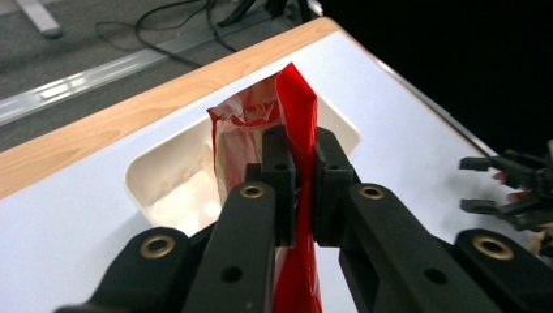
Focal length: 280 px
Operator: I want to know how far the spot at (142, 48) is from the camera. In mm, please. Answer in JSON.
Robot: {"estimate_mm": 1241}
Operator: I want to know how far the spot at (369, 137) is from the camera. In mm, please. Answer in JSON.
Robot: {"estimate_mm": 467}
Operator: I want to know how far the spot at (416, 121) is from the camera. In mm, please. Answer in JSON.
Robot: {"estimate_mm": 523}
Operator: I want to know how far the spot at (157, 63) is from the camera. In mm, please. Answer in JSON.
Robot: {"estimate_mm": 1225}
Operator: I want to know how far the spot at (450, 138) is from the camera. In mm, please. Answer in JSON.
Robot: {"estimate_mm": 532}
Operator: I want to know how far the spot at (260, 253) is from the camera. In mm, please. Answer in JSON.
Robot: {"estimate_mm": 56}
